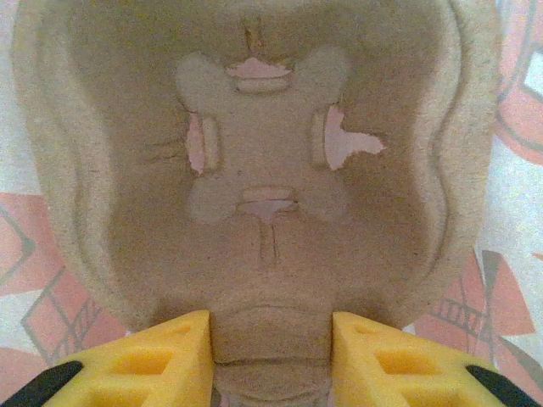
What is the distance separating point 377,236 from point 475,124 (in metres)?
0.039

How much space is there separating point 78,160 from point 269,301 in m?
0.060

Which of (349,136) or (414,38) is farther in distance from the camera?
(349,136)

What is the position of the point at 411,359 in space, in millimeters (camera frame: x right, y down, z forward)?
(31, 33, 70)

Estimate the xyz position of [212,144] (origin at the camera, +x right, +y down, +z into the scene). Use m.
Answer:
(-0.018, -0.020, 0.111)

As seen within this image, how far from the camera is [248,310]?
87 millimetres

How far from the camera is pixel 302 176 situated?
0.377 ft

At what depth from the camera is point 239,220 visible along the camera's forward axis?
0.114m

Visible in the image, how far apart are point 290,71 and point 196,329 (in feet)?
0.267

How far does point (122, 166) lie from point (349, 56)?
73mm

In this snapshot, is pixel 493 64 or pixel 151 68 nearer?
pixel 493 64

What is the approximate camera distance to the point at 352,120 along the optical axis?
10.3 centimetres

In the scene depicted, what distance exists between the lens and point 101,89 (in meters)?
0.086

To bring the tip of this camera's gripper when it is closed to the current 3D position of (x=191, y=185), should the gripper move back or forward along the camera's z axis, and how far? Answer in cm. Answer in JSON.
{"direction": "forward", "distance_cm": 2.1}

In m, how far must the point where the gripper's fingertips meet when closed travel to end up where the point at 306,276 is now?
0.017

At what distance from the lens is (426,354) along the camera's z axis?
0.068 metres

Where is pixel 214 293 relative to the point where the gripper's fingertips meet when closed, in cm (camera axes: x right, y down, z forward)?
(-1.6, -1.0, -0.3)

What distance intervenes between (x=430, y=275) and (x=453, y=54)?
0.053 metres

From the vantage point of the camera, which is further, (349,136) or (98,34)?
(349,136)

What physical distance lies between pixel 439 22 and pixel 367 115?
0.028 meters

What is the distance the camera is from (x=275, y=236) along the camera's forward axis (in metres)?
0.106

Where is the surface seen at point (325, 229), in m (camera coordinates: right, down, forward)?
(0.019, 0.008, 0.112)

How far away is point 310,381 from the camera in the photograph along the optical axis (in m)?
0.088

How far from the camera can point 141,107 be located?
0.096 metres

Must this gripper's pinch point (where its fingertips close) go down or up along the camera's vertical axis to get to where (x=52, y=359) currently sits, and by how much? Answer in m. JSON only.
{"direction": "down", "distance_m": 0.027}
